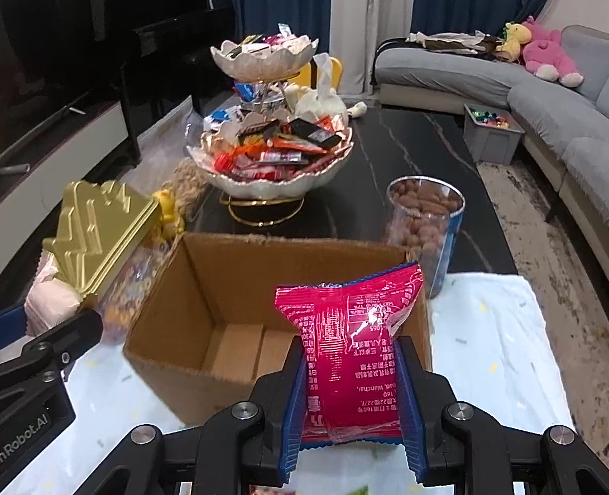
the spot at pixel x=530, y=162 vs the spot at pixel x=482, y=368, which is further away The spot at pixel x=530, y=162
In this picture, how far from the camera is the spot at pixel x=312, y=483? 28.3 centimetres
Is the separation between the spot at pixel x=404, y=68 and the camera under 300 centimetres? Yes
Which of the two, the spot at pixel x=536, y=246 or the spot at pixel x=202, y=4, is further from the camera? The spot at pixel x=202, y=4
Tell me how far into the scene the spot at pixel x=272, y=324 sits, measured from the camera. 41.3 centimetres
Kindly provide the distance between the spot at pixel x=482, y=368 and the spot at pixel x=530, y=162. 161.3 centimetres
